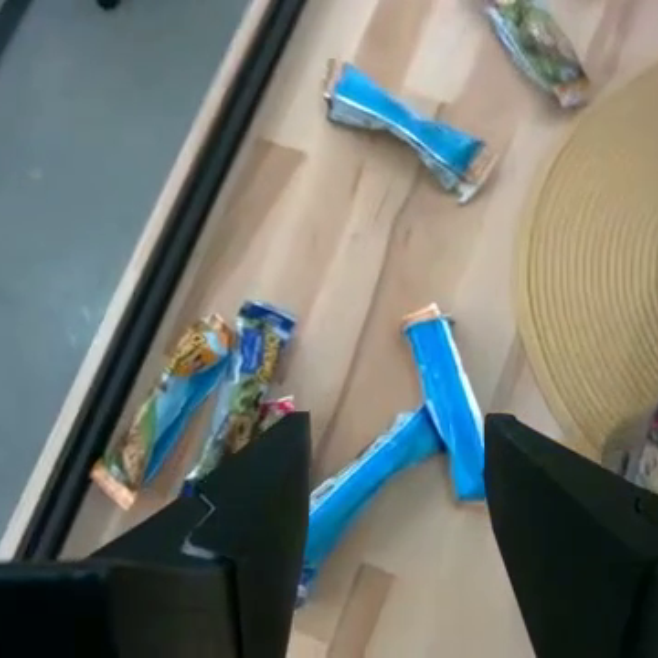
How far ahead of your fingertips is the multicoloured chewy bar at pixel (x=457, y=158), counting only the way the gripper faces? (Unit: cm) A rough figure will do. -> 32 cm
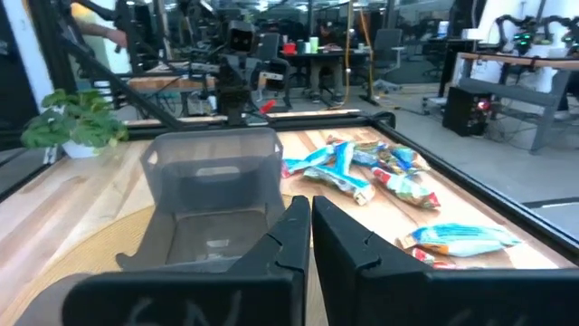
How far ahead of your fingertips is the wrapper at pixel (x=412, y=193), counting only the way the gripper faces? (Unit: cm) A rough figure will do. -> 29 cm
